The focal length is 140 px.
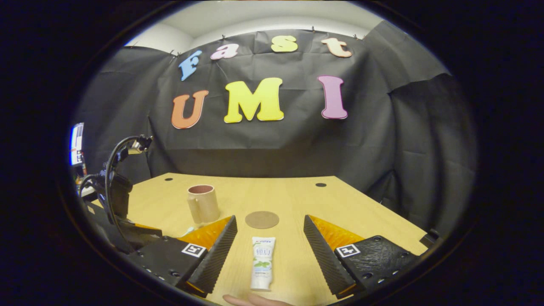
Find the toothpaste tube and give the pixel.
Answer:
(262,262)

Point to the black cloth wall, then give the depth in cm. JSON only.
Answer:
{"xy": [272, 144], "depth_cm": 71.3}

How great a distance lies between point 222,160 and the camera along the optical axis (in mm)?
727

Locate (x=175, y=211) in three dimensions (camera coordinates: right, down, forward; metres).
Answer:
(-0.301, 0.191, 0.308)

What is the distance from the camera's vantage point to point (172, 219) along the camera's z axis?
0.861 feet

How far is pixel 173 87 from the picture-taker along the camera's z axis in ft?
2.548

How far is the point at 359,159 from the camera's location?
2.047 feet

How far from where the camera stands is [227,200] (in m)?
0.425

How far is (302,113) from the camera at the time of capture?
679 millimetres

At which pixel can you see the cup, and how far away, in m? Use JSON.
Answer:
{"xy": [202, 204], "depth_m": 0.274}

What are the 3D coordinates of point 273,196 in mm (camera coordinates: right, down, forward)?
(3, 161, 470)

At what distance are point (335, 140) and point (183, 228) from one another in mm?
755

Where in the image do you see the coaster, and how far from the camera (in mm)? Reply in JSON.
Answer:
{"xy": [262, 219], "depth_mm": 318}

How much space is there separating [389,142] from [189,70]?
61.78 inches

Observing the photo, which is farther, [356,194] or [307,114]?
[307,114]

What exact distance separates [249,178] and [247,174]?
2.18 inches

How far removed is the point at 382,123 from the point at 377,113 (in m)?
0.071

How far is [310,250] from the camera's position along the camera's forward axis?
0.643 ft

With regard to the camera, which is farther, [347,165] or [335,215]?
[347,165]

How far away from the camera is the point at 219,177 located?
0.694 m
